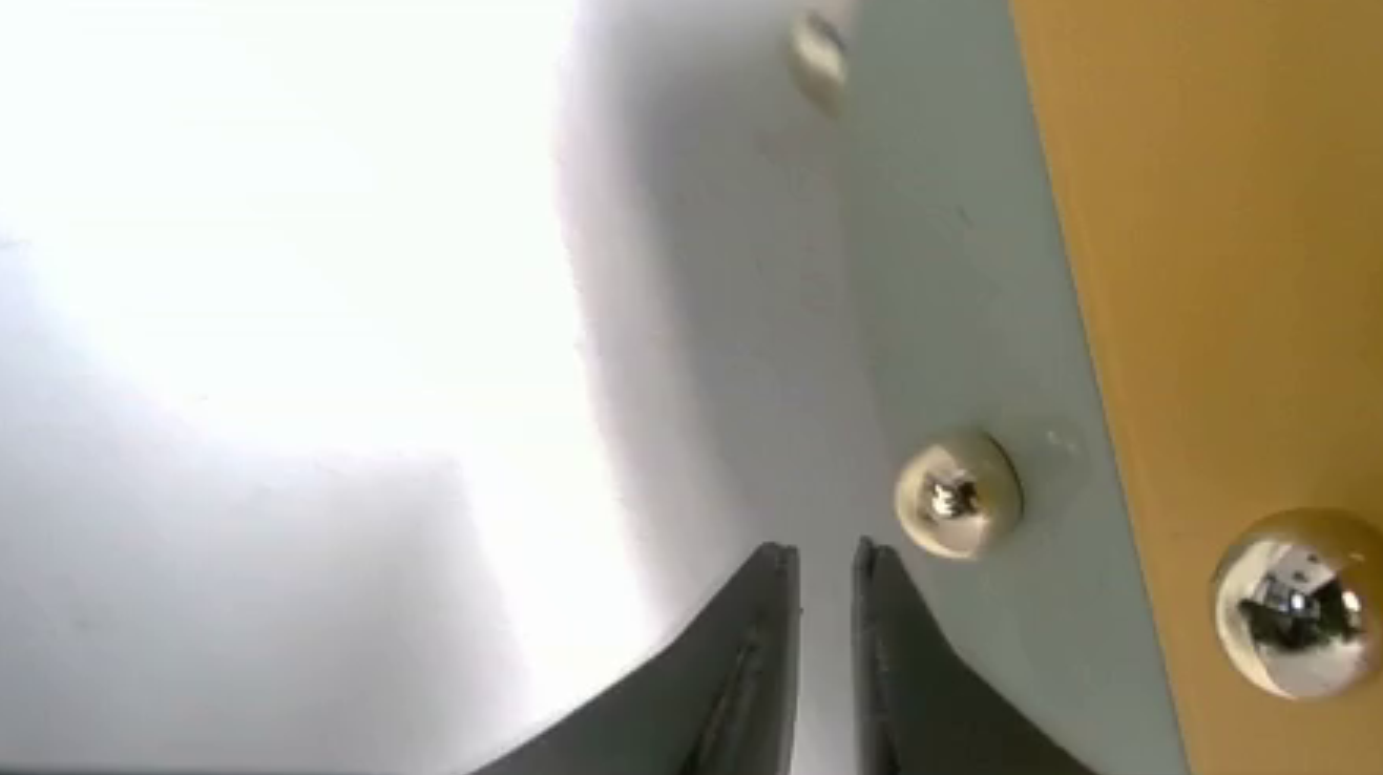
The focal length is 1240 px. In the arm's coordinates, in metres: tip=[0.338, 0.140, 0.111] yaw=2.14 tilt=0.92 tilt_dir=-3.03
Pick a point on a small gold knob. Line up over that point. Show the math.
Small gold knob: at (1312, 600)
Going straight down, the gripper lands at: (579, 478)
Error right in the picture ≈ 0.040 m
Error up in the picture ≈ 0.000 m
Picture right, in the arm's axes = (cos(yaw), sin(yaw)) = (cos(2.14), sin(2.14)) = (-0.539, 0.842)
Picture up, in the arm's axes = (-sin(yaw), cos(yaw)) = (-0.842, -0.539)
Move = error right × picture right + error up × picture up = 0.040 × (-0.539, 0.842) + 0.000 × (-0.842, -0.539) = (-0.022, 0.034) m
Target = tip + move = (0.338, 0.140) + (-0.022, 0.034) = (0.316, 0.174) m
Length of the move = √((-0.022)² + 0.034²) = 0.040 m
Already lined up (within 0.02 m)? 0.040 ≥ 0.02, so no
